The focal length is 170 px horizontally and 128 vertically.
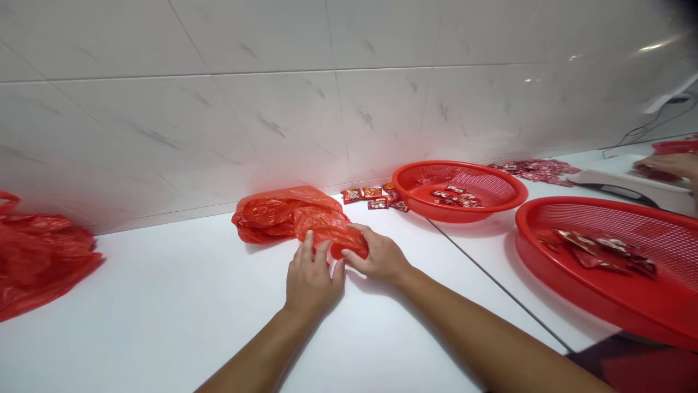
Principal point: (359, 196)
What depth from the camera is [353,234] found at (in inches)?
13.96

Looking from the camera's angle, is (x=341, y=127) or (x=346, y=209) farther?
(x=346, y=209)

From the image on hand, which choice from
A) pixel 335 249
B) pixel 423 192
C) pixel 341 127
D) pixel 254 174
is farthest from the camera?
pixel 423 192

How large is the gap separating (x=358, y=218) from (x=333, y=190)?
0.626 feet

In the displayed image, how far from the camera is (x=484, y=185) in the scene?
0.648 metres

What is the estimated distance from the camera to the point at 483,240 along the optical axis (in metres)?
0.438

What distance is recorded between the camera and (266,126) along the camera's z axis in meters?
0.441

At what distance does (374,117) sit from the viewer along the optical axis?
0.487m

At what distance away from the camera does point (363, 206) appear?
1.905ft

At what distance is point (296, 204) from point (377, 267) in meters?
0.359

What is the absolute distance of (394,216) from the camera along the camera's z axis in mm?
522

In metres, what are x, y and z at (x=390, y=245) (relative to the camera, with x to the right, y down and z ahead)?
(0.058, 0.123, 0.326)

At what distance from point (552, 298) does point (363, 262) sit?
0.352 metres

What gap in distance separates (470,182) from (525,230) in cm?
40.1

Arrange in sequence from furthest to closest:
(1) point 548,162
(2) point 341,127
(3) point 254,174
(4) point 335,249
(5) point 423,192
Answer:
(1) point 548,162, (5) point 423,192, (3) point 254,174, (2) point 341,127, (4) point 335,249

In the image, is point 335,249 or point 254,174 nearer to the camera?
point 335,249

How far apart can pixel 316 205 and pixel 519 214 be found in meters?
0.463

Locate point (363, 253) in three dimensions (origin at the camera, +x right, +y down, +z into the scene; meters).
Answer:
(0.007, 0.151, 0.342)

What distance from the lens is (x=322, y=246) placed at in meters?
0.329

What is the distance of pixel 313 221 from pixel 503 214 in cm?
56.0

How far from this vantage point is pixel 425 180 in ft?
2.317

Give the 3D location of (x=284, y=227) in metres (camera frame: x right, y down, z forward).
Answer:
(-0.209, 0.116, 0.476)
